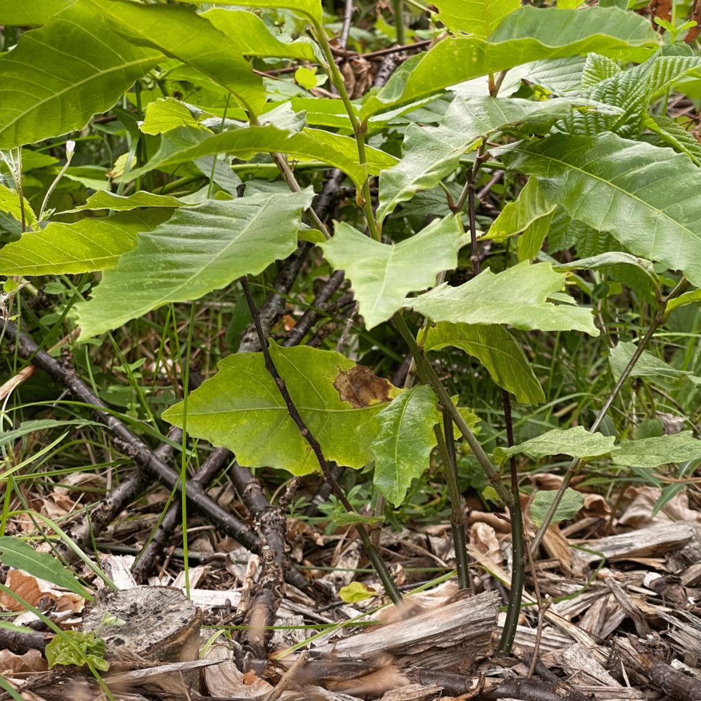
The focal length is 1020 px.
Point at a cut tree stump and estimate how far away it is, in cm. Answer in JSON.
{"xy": [148, 623], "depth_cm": 69.8}
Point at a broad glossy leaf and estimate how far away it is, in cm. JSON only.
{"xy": [520, 50], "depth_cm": 58.4}
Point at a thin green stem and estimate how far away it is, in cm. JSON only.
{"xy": [318, 452], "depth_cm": 69.9}
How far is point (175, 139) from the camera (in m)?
0.601
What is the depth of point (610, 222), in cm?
66.0
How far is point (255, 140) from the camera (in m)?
0.585
